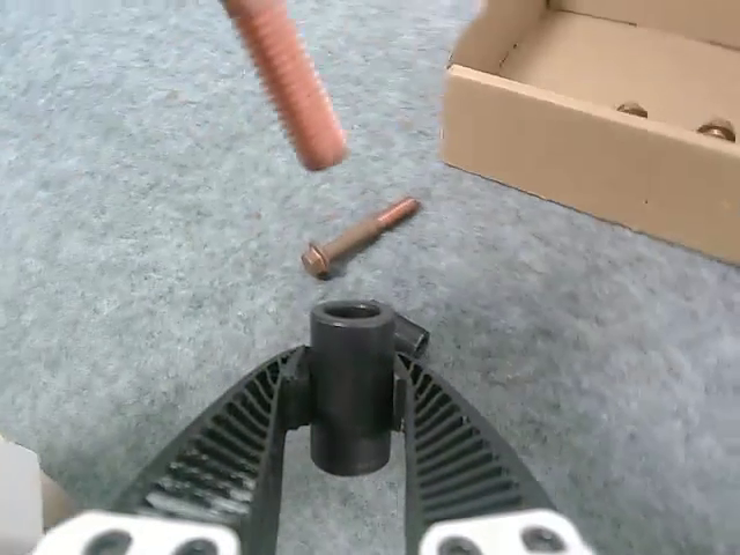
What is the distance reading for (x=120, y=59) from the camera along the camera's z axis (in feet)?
1.34

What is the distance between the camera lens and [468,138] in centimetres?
30.1

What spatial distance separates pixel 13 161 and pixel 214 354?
221 millimetres

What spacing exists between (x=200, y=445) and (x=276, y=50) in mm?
73

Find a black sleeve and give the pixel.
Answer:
[349, 394]

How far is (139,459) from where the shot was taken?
0.24 m

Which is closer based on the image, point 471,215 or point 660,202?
point 660,202

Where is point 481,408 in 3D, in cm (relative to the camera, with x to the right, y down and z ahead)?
(4.7, 6.1, 24.4)

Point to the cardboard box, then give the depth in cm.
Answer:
(578, 152), 26.7 cm

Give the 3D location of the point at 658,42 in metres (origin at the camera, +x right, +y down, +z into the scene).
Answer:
(0.197, -0.168, 0.373)

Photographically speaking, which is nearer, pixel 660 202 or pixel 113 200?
pixel 660 202

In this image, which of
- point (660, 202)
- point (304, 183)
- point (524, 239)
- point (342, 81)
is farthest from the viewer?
point (342, 81)

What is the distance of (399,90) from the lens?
0.37 meters

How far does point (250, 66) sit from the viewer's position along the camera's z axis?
1.282ft

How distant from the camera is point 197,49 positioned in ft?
1.34

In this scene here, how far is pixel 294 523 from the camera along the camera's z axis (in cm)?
22.3

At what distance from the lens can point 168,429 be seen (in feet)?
0.81

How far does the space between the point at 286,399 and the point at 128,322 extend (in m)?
0.20

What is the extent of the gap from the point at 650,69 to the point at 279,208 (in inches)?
10.61
